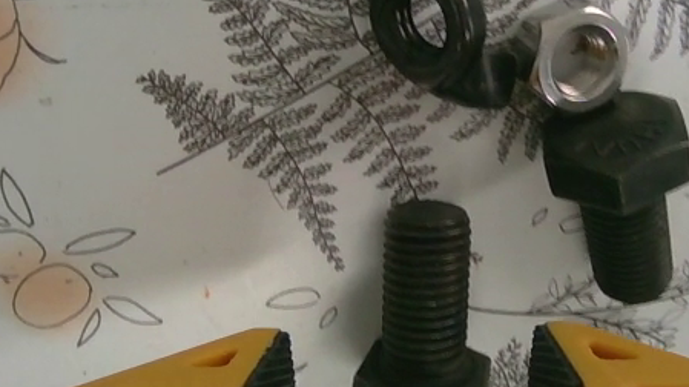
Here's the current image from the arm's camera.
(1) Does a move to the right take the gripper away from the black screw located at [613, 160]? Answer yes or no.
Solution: no
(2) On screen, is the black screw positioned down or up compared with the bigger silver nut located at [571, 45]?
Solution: down
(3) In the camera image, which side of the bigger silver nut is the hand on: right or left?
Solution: left
